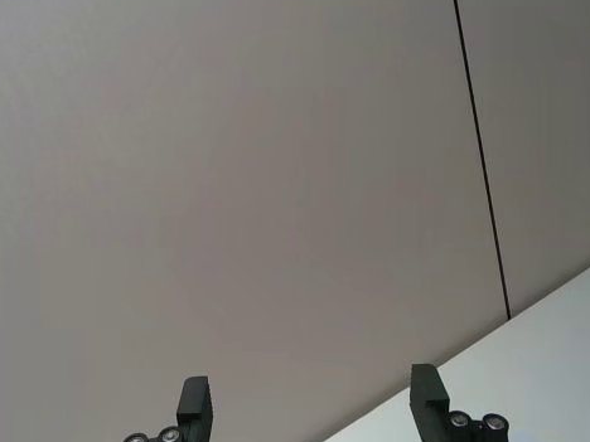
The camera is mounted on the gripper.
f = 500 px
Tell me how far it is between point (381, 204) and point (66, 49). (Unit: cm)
26.5 cm
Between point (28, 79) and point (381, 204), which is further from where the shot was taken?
point (381, 204)
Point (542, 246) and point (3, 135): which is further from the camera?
point (542, 246)
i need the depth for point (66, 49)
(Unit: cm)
30.4 cm
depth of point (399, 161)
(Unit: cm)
42.8 cm
